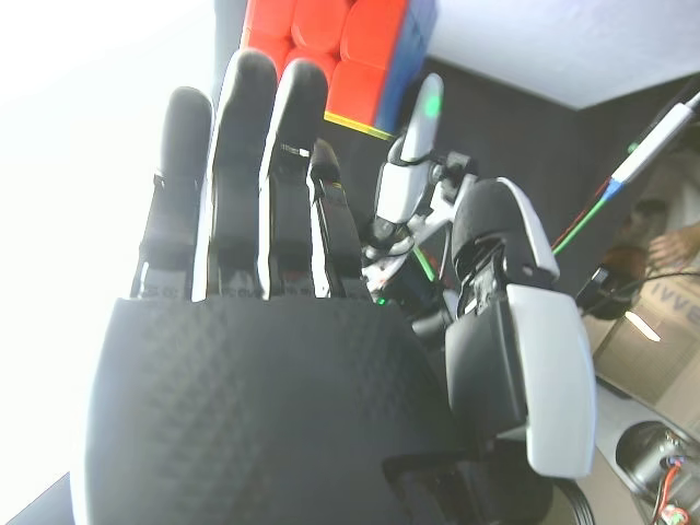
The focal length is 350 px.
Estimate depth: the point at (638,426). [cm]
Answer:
41.5 centimetres from the camera.
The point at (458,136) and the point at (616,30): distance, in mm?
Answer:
559 millimetres or so.
